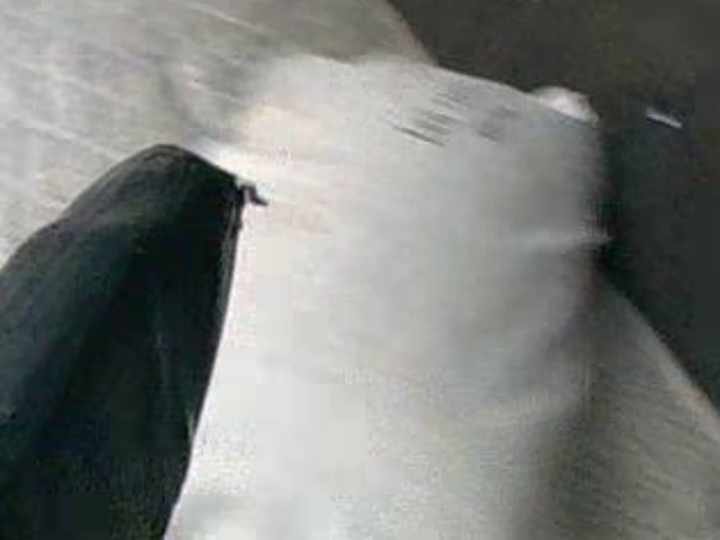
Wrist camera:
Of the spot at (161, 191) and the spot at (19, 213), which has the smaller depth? The spot at (161, 191)
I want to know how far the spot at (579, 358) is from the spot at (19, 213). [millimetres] 487mm
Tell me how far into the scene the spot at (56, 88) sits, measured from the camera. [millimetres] 997mm
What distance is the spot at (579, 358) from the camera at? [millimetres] 612mm
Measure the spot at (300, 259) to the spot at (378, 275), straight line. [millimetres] 48mm
